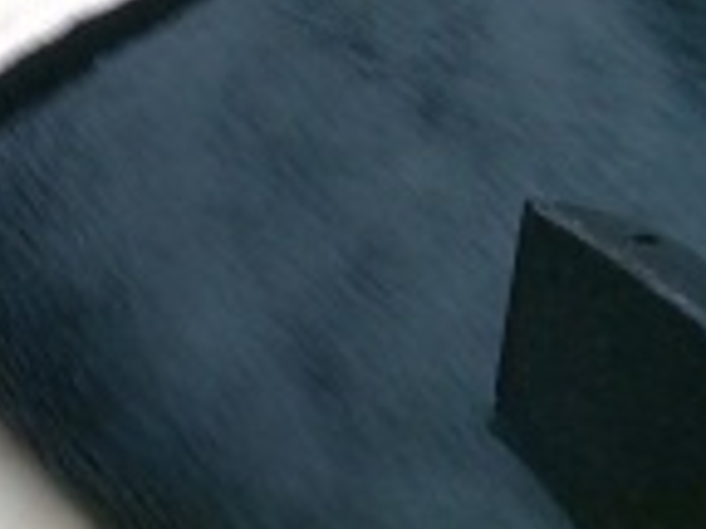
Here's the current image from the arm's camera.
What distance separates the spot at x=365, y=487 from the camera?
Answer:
~15.3 cm
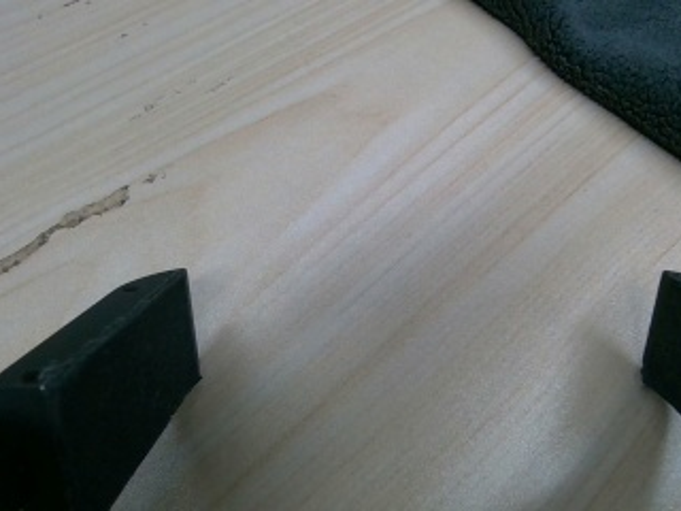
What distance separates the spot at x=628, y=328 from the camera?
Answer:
~9.6 cm
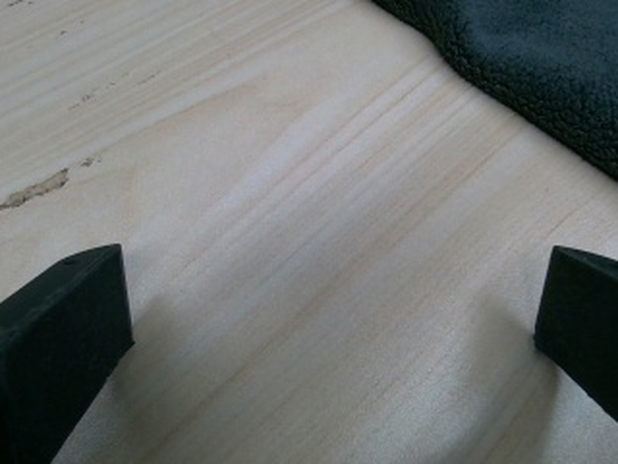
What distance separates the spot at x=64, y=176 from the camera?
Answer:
~11.4 cm
